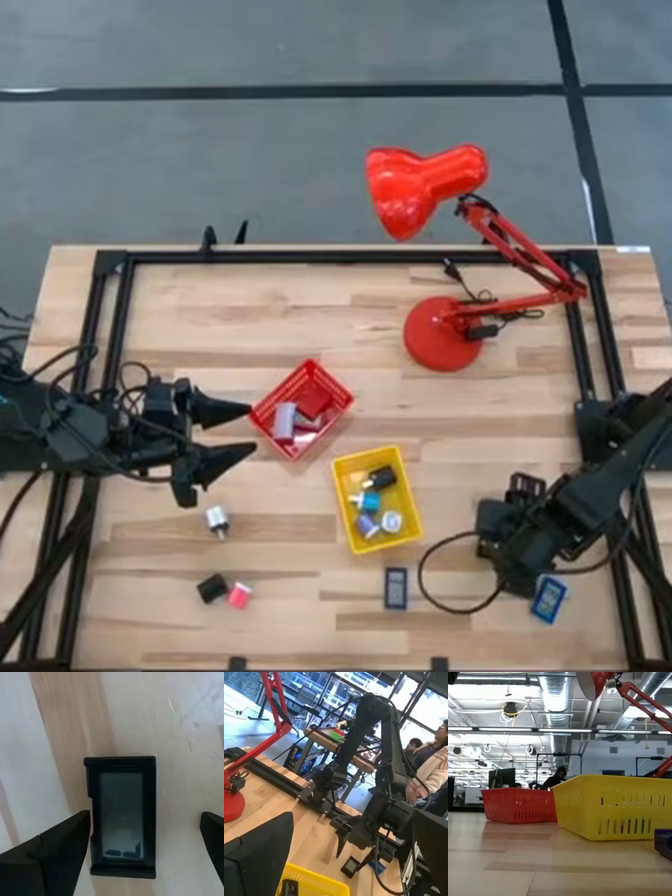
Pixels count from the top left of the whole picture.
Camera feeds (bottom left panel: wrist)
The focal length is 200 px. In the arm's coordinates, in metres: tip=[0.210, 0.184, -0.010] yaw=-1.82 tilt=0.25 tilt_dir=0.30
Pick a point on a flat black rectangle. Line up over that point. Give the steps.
Flat black rectangle: at (119, 816)
Going straight down, the gripper lands at: (146, 819)
Gap right in the image ~ -0.015 m
Gap up in the image ~ 0.001 m
Image right, in the arm's axes = (cos(yaw), sin(yaw)) = (cos(-1.82), sin(-1.82)) = (-0.247, -0.969)
Image up, in the arm's axes = (-sin(yaw), cos(yaw)) = (0.969, -0.247)
Move = gap right * image right + gap up * image up = -0.015 * (-0.247, -0.969) + 0.001 * (0.969, -0.247) = (0.005, 0.014) m
Target = tip + move = (0.210, 0.184) + (0.005, 0.014) = (0.215, 0.198) m
Length of the move = sqrt(0.005**2 + 0.014**2) = 0.015 m
Lined up already (within 0.02 m)? 0.015 < 0.02, so yes
